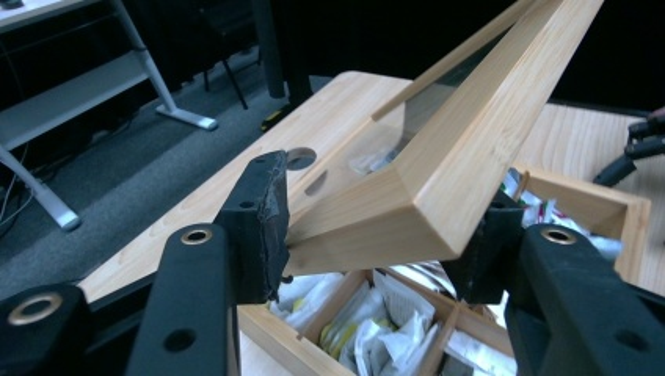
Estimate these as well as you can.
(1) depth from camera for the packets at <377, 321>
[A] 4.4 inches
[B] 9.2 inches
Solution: B
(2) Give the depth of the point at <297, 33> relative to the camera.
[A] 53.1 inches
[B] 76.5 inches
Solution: A
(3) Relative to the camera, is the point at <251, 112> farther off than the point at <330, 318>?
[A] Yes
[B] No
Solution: A
